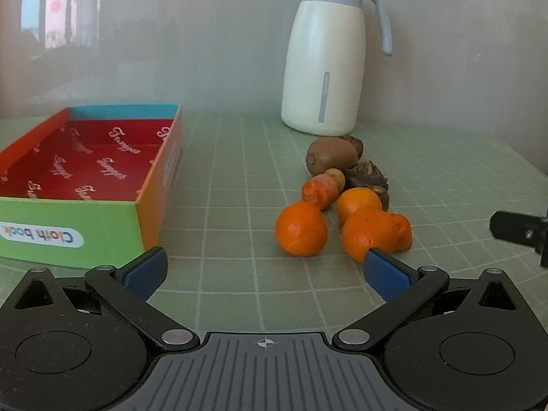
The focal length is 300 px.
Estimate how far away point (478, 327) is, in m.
0.054
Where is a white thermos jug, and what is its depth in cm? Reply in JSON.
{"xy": [325, 58], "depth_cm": 41.2}
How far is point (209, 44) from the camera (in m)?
0.501
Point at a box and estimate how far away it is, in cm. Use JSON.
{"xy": [77, 192], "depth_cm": 25.9}
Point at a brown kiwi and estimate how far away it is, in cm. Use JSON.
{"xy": [327, 152], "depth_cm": 30.9}
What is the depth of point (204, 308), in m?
0.168
